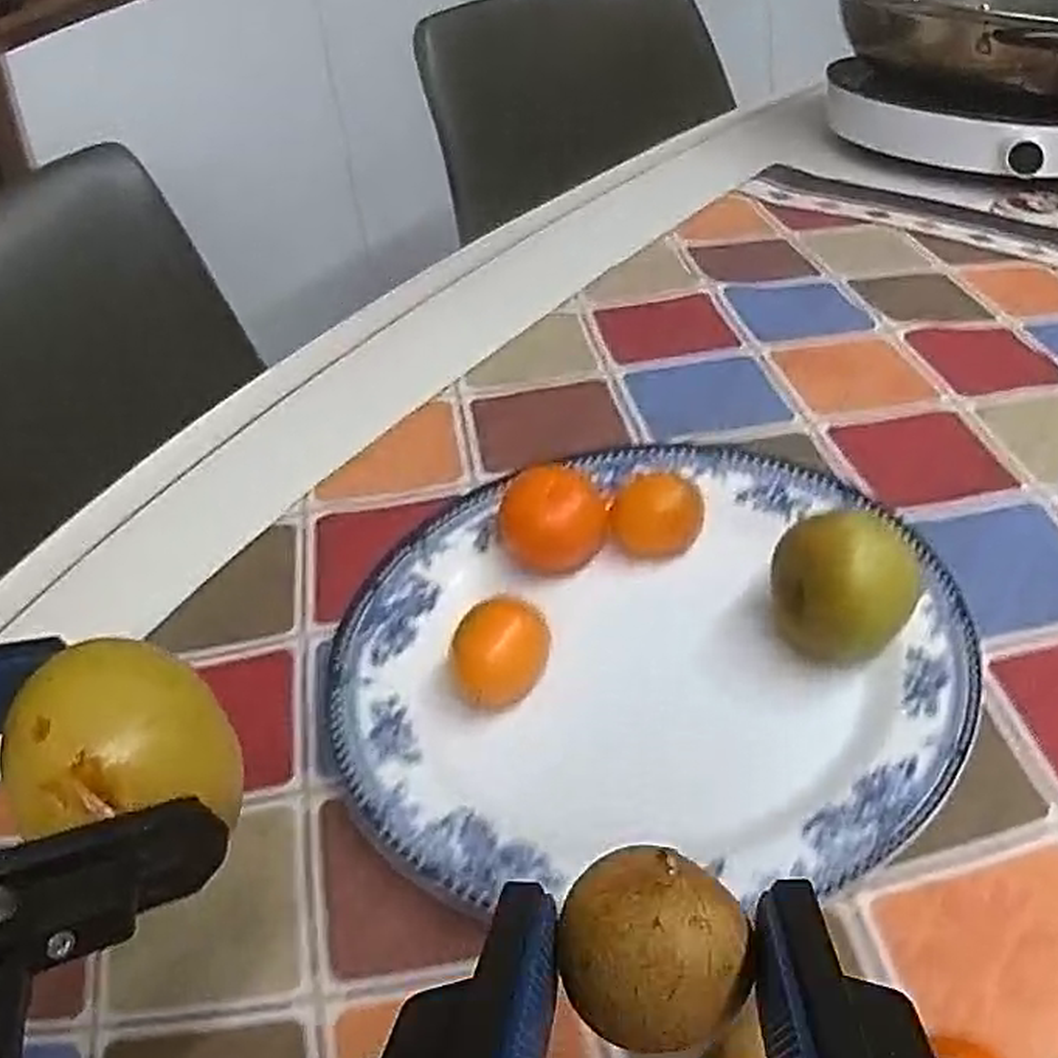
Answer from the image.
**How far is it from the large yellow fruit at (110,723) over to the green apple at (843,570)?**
About 21.4 cm, straight-line.

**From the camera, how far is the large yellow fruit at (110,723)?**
Roughly 13.6 cm.

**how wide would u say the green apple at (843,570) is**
Just about 4.8 cm.

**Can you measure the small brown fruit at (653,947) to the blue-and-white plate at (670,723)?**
Around 19.0 cm.

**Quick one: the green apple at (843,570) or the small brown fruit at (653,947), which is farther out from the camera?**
That's the green apple.

